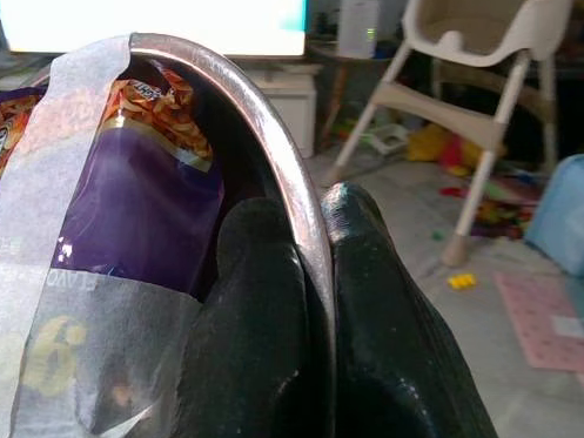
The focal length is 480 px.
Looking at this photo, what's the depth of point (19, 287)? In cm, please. 9.5 centimeters
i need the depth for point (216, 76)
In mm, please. 112 millimeters
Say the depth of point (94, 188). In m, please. 0.100 meters
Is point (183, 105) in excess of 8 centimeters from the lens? yes
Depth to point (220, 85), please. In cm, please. 11.1 centimeters
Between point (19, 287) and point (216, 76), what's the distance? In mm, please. 63 millimeters
